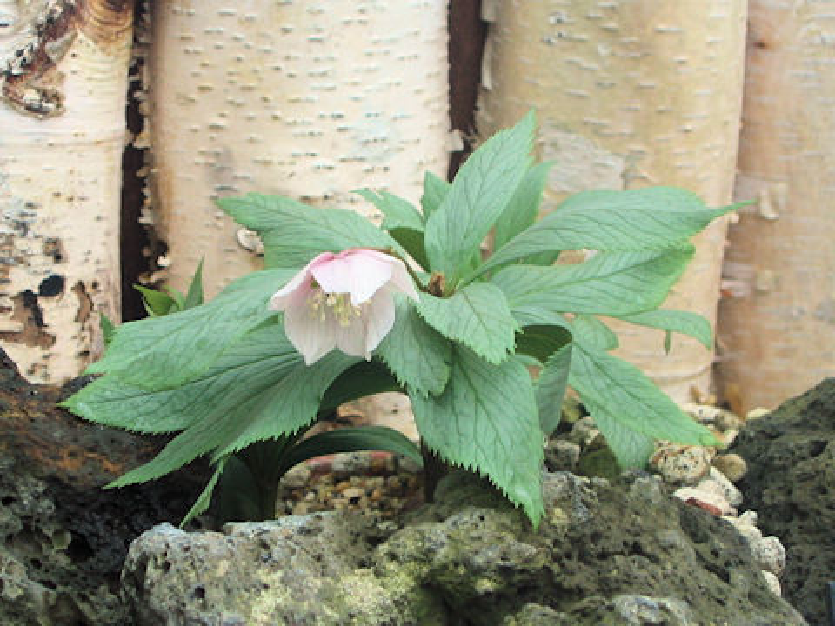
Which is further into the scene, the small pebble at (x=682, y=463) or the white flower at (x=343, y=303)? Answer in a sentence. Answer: Between the small pebble at (x=682, y=463) and the white flower at (x=343, y=303), the object deeper in the scene is the small pebble.
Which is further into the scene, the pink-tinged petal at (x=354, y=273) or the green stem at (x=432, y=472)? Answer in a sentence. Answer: Between the pink-tinged petal at (x=354, y=273) and the green stem at (x=432, y=472), the object deeper in the scene is the green stem.
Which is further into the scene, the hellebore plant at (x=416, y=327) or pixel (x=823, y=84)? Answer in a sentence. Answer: Between the hellebore plant at (x=416, y=327) and pixel (x=823, y=84), the object deeper in the scene is pixel (x=823, y=84).
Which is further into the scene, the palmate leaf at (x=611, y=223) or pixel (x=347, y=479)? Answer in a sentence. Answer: Between the palmate leaf at (x=611, y=223) and pixel (x=347, y=479), the object deeper in the scene is pixel (x=347, y=479).
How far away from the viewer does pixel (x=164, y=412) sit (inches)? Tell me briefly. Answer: The camera is separated from pixel (x=164, y=412) by 34.7 inches.
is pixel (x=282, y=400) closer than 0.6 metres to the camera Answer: no
